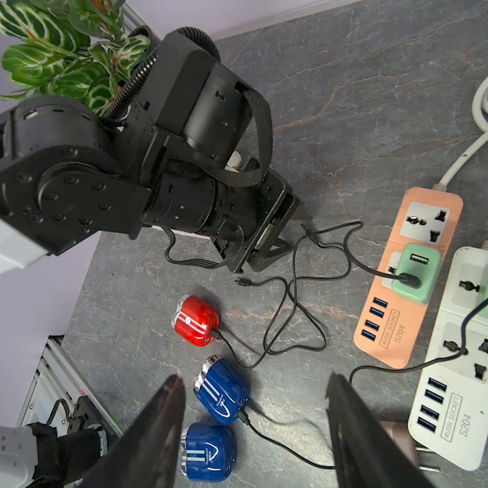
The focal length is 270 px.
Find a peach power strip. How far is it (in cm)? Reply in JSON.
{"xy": [430, 209], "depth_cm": 25.7}
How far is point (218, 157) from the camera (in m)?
0.167
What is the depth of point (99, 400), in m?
0.500
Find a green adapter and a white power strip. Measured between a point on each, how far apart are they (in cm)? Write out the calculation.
Green adapter: pixel (419, 260), depth: about 23.1 cm
White power strip: pixel (449, 421), depth: about 21.5 cm
Gap across the image: about 11.8 cm
Depth gap = 23.1 - 21.5 = 1.6 cm
Total distance = sqrt(gap across the image^2 + depth gap^2) = sqrt(11.8^2 + 1.6^2) = 11.9 cm
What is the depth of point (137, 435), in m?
0.067
